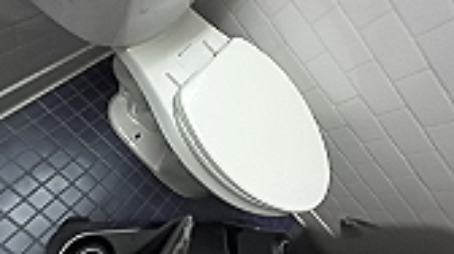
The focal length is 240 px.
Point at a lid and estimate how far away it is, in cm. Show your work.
Position in the image: (244, 114)
Endpoints: (204, 74), (320, 198)
Size in pixels = √((320 - 204)² + (198 - 74)²) = 170 px
Real size ≈ 39.4 cm
Depth = focal length · real size / size in pixels = 240 · 39.4 / 170 = 55.6 cm
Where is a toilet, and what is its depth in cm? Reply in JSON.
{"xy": [212, 117], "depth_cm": 46.7}
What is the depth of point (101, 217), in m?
0.74
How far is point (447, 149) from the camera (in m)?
0.59
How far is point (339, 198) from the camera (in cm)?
90.8
